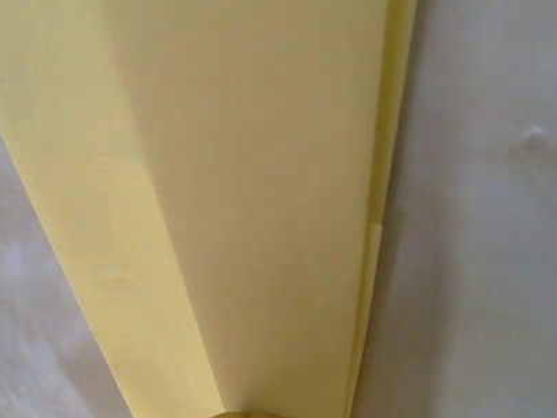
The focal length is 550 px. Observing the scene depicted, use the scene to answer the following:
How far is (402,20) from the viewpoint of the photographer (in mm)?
63

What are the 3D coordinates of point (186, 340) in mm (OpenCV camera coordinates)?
(-17, 24, 97)

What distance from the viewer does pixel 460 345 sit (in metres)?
0.066

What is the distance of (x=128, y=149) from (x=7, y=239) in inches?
2.39

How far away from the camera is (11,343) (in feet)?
0.483

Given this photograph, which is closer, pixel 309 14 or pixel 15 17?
pixel 309 14

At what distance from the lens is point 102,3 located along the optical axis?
92 millimetres

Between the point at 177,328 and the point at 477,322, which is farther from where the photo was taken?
the point at 177,328

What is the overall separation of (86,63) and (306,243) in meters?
0.054

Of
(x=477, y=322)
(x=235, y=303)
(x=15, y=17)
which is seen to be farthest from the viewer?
(x=15, y=17)

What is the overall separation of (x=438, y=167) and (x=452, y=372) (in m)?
0.025

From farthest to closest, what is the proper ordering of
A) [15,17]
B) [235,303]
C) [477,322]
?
1. [15,17]
2. [235,303]
3. [477,322]

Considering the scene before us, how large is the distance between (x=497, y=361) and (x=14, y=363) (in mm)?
134

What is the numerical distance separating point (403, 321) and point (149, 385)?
60mm

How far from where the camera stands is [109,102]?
9.7 centimetres

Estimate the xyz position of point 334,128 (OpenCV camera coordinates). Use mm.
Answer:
(7, -10, 70)

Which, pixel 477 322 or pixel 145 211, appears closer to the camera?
pixel 477 322

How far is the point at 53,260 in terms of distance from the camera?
123mm

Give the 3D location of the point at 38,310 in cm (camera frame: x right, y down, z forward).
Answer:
(-6.1, 2.6, 13.3)

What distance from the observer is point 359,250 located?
0.072 metres

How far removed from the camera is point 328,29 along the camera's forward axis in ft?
0.221

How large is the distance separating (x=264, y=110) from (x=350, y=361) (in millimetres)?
37

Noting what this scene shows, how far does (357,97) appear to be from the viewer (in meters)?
0.067
